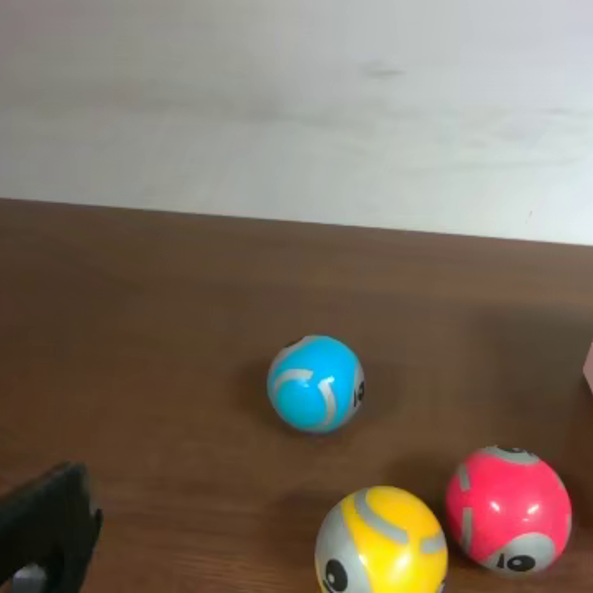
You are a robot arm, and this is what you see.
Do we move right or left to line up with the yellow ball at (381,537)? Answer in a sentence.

The side of the gripper that the yellow ball at (381,537) is on is the right.

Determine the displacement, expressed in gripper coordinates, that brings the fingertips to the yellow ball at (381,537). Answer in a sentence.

The fingertips will meet the yellow ball at (381,537) after a gripper-frame move of 0.5 inches to the right, 4.6 inches down and 3.4 inches forward.

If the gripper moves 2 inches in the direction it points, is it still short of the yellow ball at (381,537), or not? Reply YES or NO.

YES

